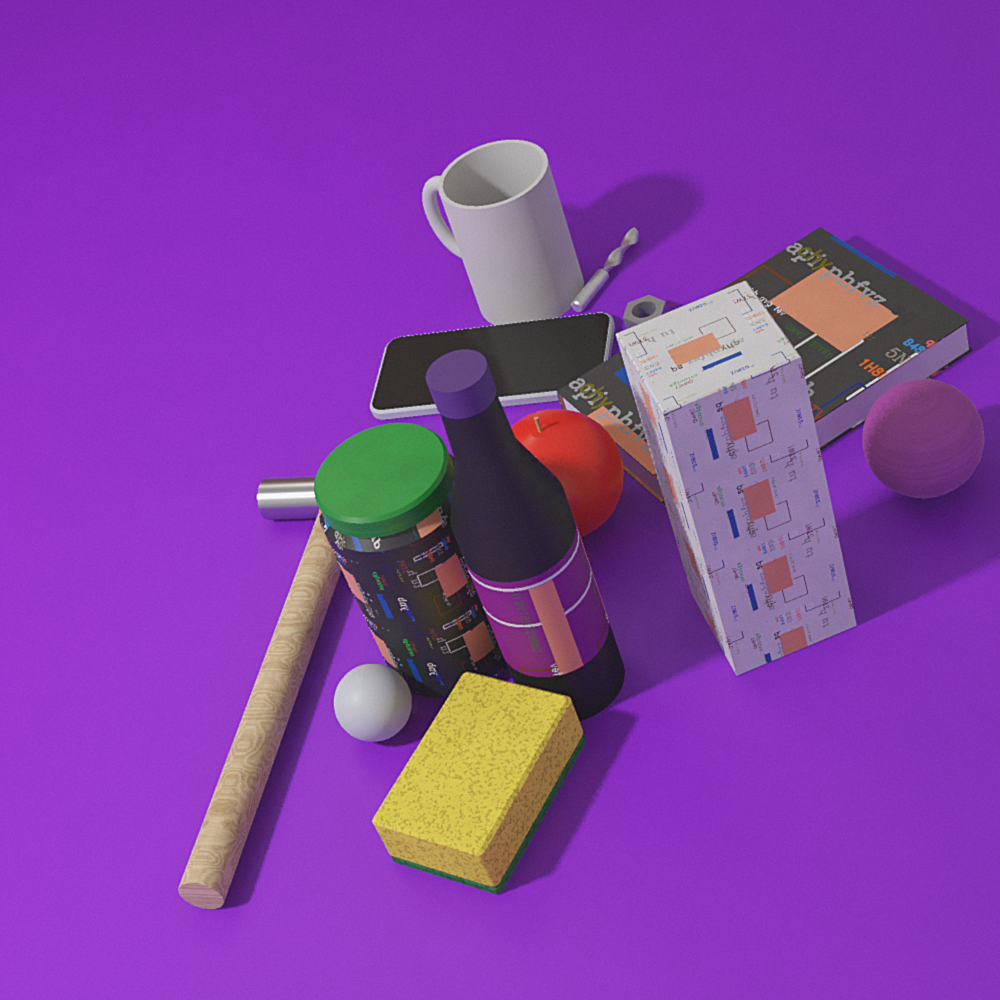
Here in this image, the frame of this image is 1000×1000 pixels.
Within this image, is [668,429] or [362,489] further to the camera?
[362,489]

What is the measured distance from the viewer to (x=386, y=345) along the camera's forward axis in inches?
51.44

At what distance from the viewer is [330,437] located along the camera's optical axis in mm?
1252

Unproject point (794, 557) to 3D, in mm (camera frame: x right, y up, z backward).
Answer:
(151, -30, -973)

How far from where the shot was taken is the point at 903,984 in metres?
0.86

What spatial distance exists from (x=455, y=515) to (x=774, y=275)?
365mm

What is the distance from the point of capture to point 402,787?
0.98m

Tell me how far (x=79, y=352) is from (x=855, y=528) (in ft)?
2.04

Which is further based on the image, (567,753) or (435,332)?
(435,332)

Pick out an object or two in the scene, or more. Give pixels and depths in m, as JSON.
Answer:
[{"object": "ball", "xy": [923, 438], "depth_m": 1.027}, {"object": "phone", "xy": [510, 356], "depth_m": 1.249}]

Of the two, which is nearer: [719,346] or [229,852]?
[719,346]

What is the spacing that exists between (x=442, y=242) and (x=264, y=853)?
18.98 inches

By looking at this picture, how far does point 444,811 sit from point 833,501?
0.30m

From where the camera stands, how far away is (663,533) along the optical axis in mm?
1108

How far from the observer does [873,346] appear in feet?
3.73

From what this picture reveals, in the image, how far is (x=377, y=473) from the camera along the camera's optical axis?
98.7cm

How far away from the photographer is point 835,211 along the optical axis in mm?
1279

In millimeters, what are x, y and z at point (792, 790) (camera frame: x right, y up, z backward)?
(148, -147, -956)
